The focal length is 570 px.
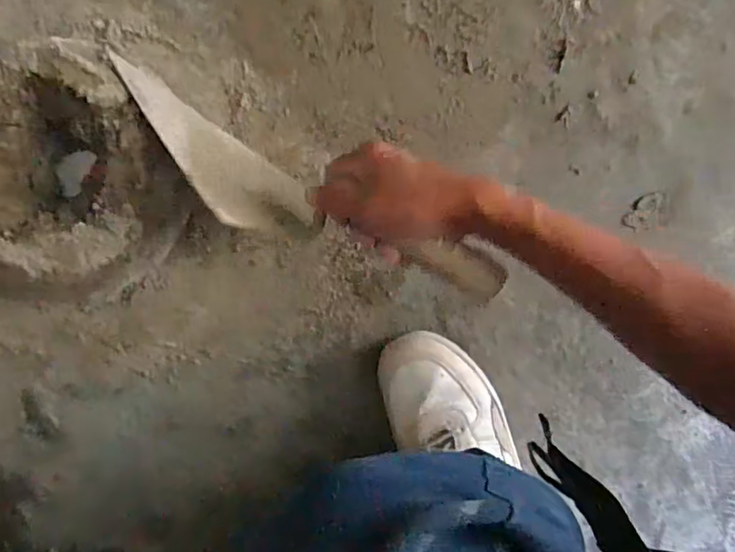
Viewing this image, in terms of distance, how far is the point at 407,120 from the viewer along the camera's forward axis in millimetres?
525

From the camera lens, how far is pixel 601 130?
0.531 m

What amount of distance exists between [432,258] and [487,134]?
177 millimetres

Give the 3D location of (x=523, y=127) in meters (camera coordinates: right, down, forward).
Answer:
(0.145, -0.138, 0.528)

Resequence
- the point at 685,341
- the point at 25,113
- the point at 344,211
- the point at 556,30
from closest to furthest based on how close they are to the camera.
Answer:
1. the point at 685,341
2. the point at 344,211
3. the point at 25,113
4. the point at 556,30

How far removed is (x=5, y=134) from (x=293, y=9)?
265 mm

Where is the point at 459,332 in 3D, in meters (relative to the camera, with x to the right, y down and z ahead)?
(0.090, 0.055, 0.551)

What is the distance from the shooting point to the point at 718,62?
52.5 cm

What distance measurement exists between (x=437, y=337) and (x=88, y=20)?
1.376ft

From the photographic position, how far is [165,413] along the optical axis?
1.818ft

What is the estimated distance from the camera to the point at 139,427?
1.817 feet

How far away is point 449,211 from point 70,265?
1.034 feet

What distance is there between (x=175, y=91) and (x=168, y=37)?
4.7 centimetres

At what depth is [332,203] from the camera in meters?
0.419

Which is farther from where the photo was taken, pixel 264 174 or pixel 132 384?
pixel 132 384

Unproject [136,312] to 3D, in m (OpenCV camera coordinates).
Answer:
(-0.220, 0.034, 0.542)

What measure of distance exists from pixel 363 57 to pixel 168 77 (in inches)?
7.00

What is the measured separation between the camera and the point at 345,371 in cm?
55.1

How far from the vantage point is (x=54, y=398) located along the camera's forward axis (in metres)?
0.551

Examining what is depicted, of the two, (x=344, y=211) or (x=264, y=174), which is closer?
(x=344, y=211)

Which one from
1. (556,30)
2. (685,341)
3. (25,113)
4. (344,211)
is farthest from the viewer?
(556,30)

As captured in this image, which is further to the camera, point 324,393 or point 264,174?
point 324,393

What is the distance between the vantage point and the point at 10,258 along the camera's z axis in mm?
462
